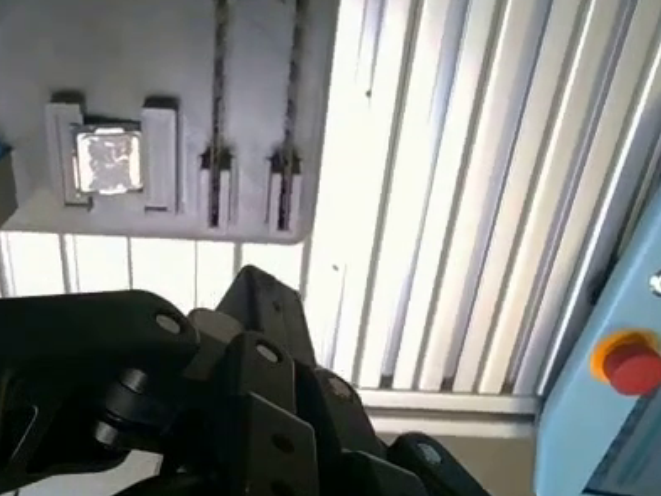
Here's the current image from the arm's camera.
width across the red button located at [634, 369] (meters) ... 0.03
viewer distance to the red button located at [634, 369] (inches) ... 14
